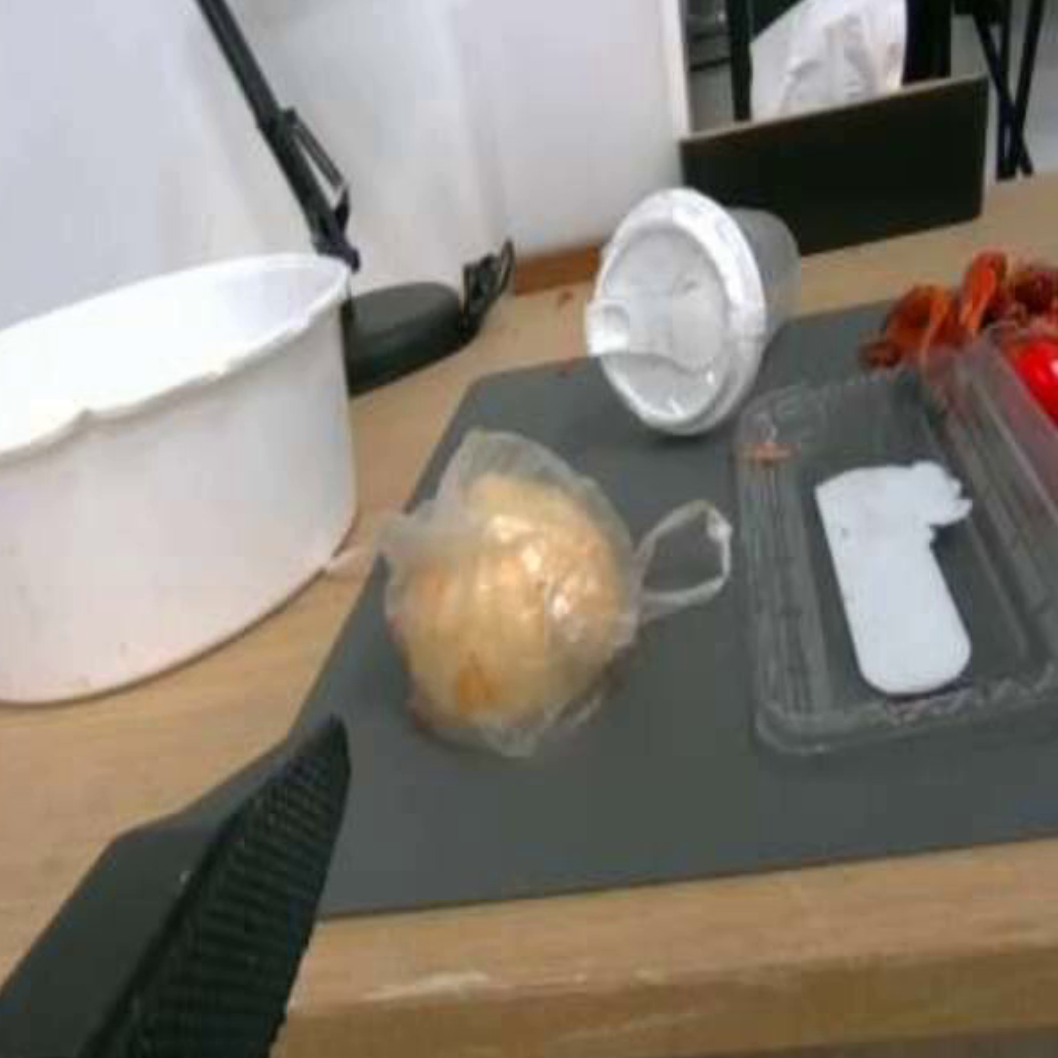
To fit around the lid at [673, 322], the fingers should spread 9 cm.
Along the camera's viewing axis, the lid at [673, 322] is 42 cm out.
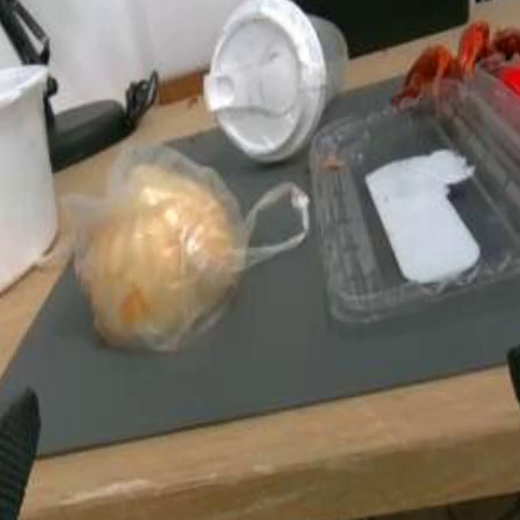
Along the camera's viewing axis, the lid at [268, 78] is 41 cm out.
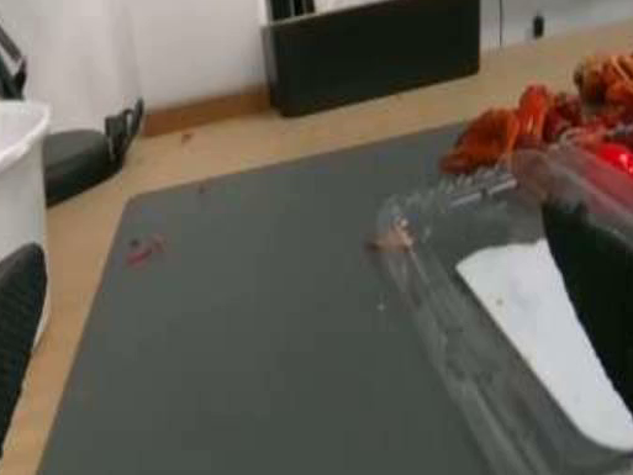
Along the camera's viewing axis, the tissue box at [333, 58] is 65 cm out.
